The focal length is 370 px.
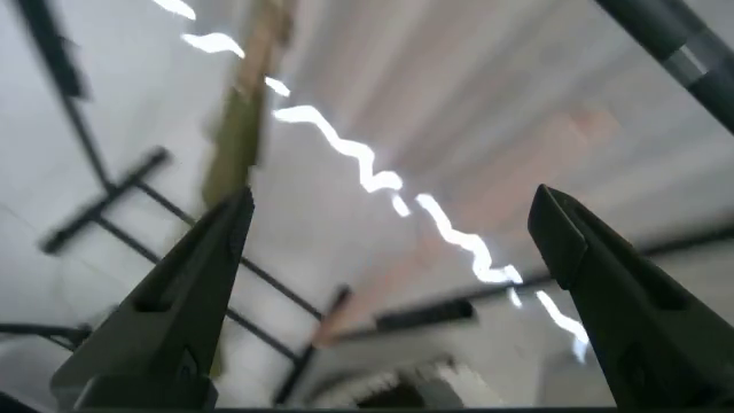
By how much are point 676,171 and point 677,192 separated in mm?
65

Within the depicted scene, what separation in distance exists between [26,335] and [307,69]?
1050mm

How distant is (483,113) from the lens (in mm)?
1037

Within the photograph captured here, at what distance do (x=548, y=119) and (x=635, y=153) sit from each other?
0.734ft

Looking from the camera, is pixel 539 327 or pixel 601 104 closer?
pixel 601 104

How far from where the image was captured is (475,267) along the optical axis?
147.8 cm

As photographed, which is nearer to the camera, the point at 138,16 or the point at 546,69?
the point at 546,69

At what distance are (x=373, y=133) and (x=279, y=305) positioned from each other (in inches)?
25.78

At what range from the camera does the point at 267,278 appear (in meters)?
1.140

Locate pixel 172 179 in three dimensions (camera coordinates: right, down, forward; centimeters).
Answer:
(-58.4, -8.1, 113.4)

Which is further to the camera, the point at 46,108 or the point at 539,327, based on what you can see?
the point at 539,327

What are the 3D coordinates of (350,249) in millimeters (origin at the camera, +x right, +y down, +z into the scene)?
(-47, 149, 1286)

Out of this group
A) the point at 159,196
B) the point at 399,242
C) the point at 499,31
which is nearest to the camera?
the point at 499,31

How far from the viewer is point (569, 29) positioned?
790 mm

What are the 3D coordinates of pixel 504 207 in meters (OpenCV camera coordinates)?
(0.475, 0.003, 1.265)

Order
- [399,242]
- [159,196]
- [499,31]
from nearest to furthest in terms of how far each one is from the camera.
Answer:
1. [499,31]
2. [159,196]
3. [399,242]

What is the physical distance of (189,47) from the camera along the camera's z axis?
1.319m

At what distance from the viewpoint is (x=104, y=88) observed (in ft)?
3.770

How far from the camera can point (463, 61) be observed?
95.7 centimetres

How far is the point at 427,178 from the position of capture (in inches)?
52.10

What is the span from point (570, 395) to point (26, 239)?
1764 mm

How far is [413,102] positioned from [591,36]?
1.588 feet

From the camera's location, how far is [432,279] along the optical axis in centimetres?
138.0
